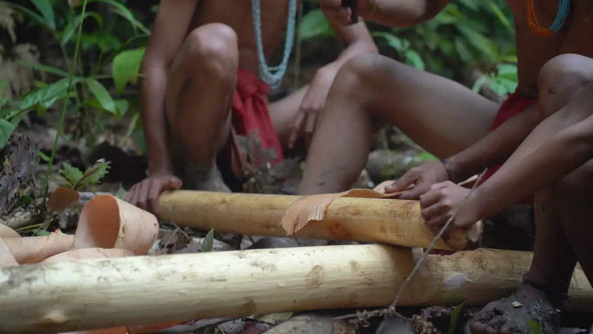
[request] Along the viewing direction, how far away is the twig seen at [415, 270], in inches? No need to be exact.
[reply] About 74 in from the camera.
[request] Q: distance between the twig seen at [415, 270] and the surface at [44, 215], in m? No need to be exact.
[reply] They're about 0.97 m apart.
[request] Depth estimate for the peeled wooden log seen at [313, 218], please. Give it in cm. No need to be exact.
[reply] I'd estimate 205 cm.
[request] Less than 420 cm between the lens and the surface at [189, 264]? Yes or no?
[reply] yes
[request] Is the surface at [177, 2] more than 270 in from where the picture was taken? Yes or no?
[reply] no
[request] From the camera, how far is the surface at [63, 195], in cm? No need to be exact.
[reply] Roughly 234 cm from the viewpoint.
